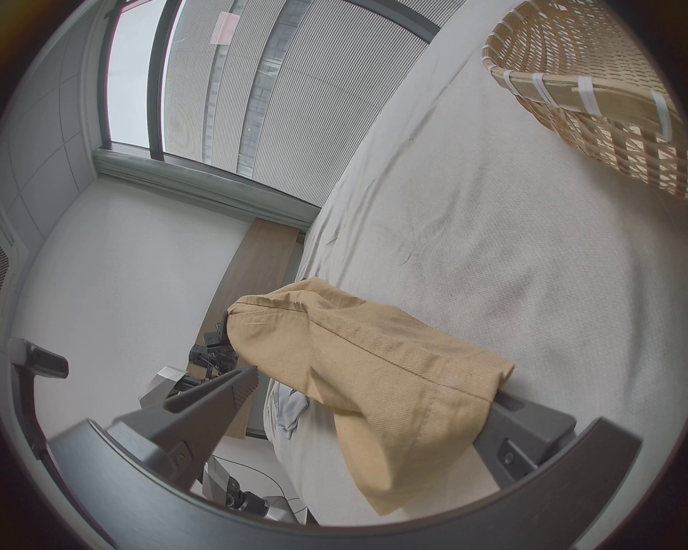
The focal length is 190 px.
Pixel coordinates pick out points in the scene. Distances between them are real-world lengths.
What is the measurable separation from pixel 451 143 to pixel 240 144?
1462 mm

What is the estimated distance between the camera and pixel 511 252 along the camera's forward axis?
115 millimetres

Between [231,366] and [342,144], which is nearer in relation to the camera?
[231,366]

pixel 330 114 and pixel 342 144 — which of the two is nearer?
pixel 330 114

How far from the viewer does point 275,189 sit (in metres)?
1.35

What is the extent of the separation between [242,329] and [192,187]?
5.069 feet

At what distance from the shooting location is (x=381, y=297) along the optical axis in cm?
27.8

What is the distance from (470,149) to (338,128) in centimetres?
112.3

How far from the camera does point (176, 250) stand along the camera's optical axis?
1.06 meters

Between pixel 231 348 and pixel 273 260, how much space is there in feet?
3.31

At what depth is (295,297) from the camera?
0.24 m

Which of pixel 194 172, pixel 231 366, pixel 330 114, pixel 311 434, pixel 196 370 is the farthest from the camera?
pixel 194 172

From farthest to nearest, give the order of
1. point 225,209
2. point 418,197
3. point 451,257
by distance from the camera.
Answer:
1. point 225,209
2. point 418,197
3. point 451,257

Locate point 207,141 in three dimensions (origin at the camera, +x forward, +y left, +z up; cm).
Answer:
(102.1, 103.3, 102.1)

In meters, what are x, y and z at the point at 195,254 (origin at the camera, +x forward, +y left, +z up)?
(1.118, 1.066, 0.159)

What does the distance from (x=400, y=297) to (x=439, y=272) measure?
66 millimetres

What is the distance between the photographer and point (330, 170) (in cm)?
121.7

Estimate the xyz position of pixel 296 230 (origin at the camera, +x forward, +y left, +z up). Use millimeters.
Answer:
(1527, 396, 387)

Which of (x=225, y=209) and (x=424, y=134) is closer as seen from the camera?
(x=424, y=134)

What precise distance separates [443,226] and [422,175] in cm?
12.3

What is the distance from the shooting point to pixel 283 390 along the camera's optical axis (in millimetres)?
513

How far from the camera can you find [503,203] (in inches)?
5.00

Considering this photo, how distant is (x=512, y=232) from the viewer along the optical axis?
116 millimetres
